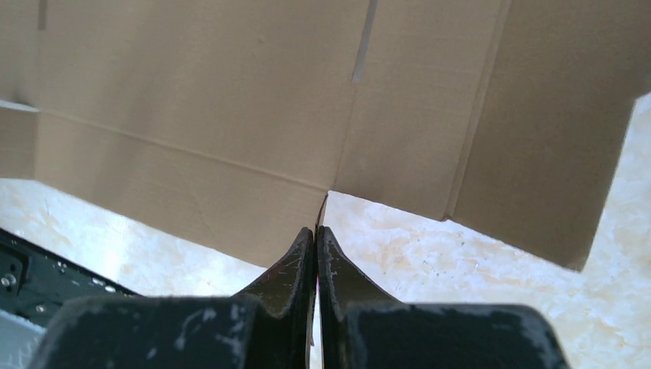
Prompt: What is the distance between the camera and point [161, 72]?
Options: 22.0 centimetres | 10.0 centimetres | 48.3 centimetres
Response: 22.0 centimetres

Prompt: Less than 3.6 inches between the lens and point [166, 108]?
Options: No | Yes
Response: No

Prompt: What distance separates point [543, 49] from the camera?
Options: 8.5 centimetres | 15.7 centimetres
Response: 15.7 centimetres

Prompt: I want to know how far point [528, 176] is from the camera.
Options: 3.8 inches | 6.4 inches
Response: 6.4 inches

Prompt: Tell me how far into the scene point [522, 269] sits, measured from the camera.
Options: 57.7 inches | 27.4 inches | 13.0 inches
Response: 13.0 inches

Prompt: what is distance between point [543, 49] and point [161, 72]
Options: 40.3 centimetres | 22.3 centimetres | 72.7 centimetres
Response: 22.3 centimetres

